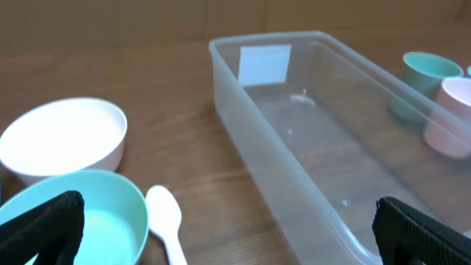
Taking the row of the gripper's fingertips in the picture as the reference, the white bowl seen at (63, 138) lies above it.
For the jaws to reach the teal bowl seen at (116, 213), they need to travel 10.4 cm left, 13.9 cm down and 12.7 cm forward.
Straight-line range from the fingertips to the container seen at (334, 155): 31.5 cm.
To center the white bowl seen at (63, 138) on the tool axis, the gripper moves 20.2 cm left and 12.6 cm down.
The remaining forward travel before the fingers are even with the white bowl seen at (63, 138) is 23.1 cm.
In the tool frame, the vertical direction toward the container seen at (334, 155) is down.
